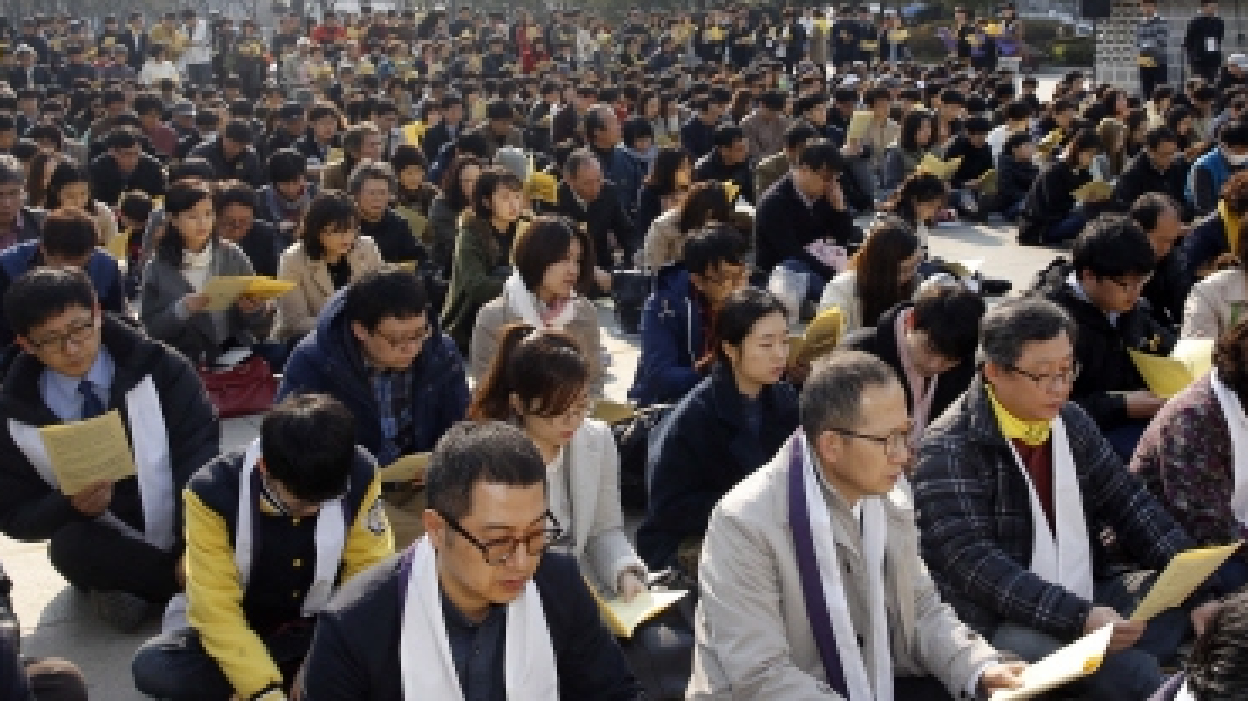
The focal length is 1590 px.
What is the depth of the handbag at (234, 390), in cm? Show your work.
Edges: (209, 397), (276, 377)
True span: about 29.9 cm
Span in the image = sqrt((276 - 209)^2 + (397 - 377)^2) = 70 px
Depth = focal length * true span / span in the image = 1590 * 29.9 / 70 = 679.2 cm
